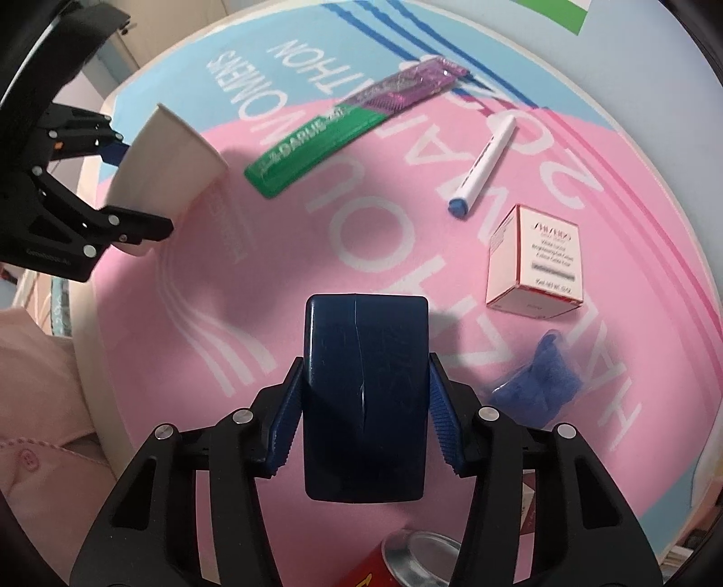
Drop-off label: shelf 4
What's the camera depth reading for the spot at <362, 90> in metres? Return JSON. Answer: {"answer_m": 0.188}
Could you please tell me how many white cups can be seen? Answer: One white cup.
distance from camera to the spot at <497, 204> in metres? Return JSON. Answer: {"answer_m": 0.159}
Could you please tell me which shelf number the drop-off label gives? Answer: The label gives shelf 4.
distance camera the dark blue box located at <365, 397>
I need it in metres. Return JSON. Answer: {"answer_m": 0.100}
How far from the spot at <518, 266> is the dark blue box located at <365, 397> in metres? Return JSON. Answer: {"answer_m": 0.084}
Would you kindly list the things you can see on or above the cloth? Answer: There are a white cup, a green and purple Darlie packet, a white pen with a blue end, a Shiseido box, a dark rectangular object, a blue item in clear plastic, a red can, a partly hidden small box and two black grippers.
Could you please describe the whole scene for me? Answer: Two black robot grippers are working over a table covered with a pink and light blue printed cloth. The nearer one holds a dark, glossy rectangular object, while the one on the left grips a white cup. Several small items lie on the cloth, including a green and purple packet, a white pen and a small Shiseido box.
